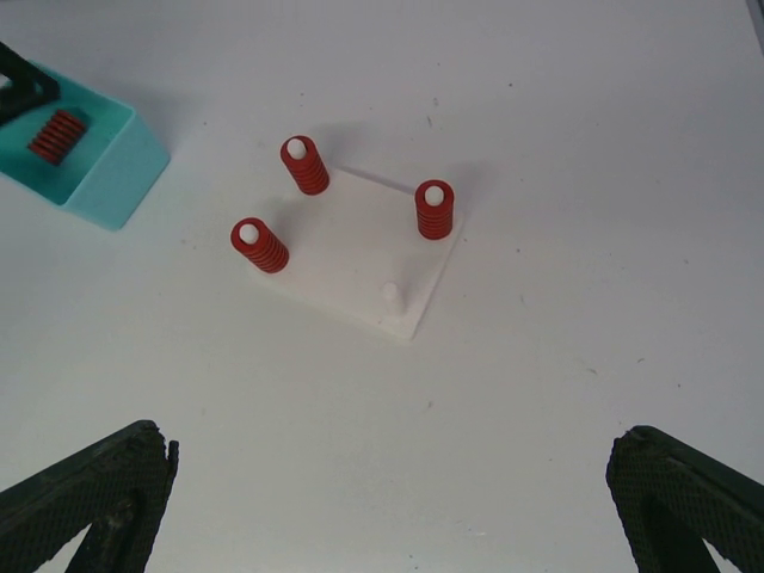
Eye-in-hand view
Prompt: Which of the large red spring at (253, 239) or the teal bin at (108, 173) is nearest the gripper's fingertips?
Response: The large red spring

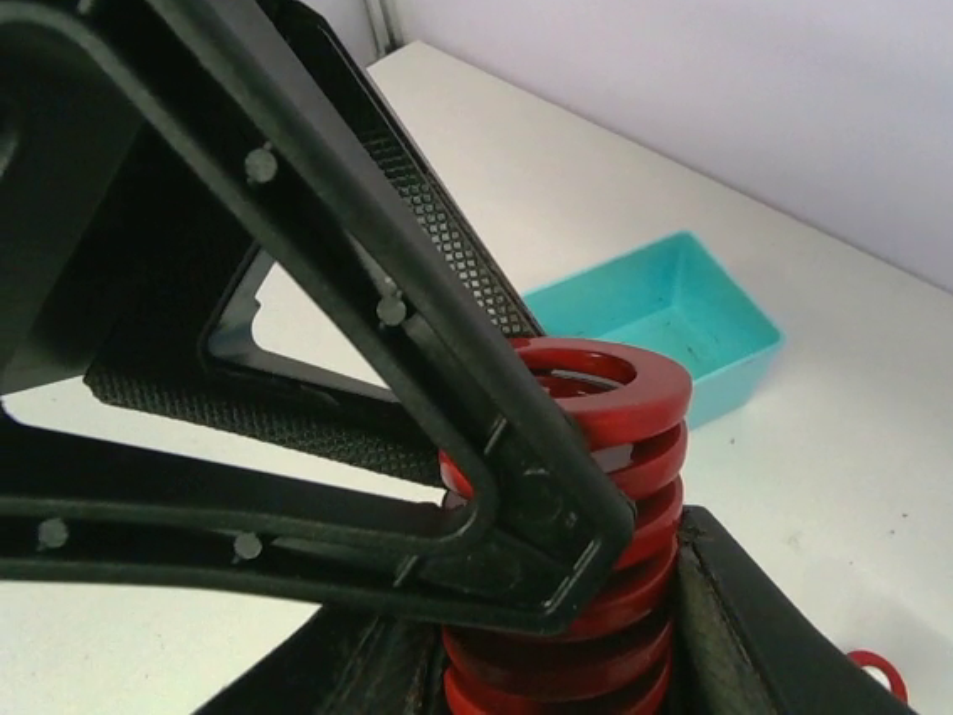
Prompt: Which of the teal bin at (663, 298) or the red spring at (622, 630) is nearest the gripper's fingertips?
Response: The red spring

